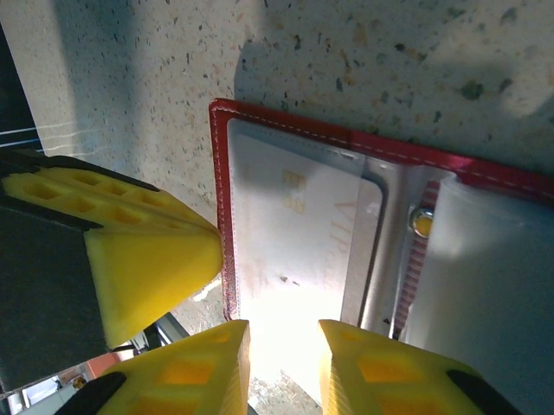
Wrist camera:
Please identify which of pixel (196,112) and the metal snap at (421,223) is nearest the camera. metal snap at (421,223)
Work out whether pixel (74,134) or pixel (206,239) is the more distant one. pixel (74,134)
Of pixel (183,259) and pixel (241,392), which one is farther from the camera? pixel (183,259)
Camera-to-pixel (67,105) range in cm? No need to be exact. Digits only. 30
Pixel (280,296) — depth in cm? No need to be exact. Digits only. 12
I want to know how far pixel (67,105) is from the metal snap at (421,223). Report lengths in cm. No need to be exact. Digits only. 33
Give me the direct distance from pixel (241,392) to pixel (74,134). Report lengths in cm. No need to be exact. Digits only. 32
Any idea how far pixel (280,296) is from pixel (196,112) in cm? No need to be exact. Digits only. 8
